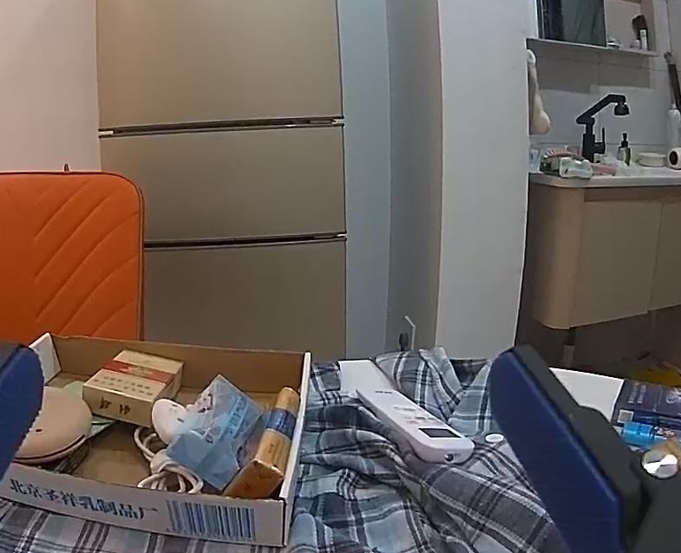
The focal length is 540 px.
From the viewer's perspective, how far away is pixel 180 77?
1.006 meters

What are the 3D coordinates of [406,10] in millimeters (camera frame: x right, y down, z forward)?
(204, -730, 1352)

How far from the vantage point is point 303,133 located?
1087 millimetres

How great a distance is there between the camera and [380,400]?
417 mm

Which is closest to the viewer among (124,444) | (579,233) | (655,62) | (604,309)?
(124,444)

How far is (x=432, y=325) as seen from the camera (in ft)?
4.556

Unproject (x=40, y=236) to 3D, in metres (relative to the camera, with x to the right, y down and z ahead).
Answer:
(-0.416, -0.046, 0.659)

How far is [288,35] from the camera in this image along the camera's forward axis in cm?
102.4

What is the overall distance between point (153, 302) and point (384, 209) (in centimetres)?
86.4

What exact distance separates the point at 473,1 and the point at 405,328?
945mm

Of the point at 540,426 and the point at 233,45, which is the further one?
the point at 233,45

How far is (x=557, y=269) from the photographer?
4.576 ft

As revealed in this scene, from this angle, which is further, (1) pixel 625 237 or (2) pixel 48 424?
(1) pixel 625 237

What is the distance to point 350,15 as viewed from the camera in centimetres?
152.6

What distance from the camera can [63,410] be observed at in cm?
32.7

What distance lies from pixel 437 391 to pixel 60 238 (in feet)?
1.727

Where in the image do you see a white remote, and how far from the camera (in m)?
(414, 425), 0.359 m

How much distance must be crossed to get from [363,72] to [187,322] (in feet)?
3.134
